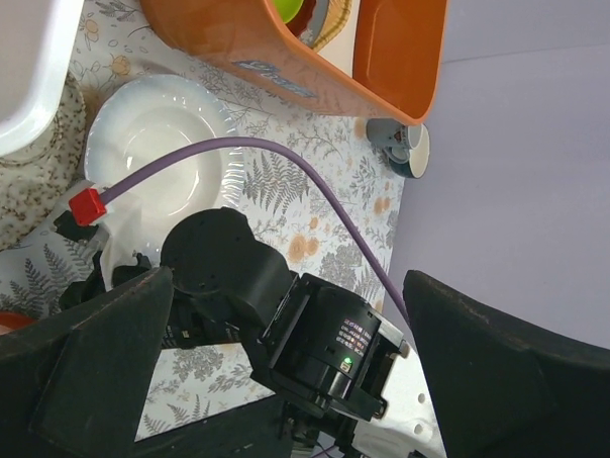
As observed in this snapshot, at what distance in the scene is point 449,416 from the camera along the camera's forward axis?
4.25 inches

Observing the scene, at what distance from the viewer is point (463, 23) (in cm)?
85.0

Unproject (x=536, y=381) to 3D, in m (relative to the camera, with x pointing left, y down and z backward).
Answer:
(-0.041, 0.027, -0.071)

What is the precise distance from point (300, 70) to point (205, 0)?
10.0 centimetres

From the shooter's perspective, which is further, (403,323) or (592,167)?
(403,323)

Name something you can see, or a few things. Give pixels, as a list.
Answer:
- white plate (157,149)

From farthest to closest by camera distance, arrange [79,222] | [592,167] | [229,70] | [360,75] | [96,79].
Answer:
[592,167], [360,75], [229,70], [96,79], [79,222]

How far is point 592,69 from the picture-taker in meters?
0.80

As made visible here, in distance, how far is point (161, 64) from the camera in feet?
1.29

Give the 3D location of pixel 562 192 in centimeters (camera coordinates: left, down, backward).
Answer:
(-51.1, -7.2, -79.8)

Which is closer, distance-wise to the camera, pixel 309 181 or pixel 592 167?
pixel 309 181

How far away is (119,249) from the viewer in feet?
0.93

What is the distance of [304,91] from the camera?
448 mm

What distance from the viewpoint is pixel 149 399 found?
43.8cm

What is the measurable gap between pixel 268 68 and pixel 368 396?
30.6cm

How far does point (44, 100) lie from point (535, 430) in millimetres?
206

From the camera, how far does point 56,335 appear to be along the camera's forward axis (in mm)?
81

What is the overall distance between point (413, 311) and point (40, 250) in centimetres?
32.3
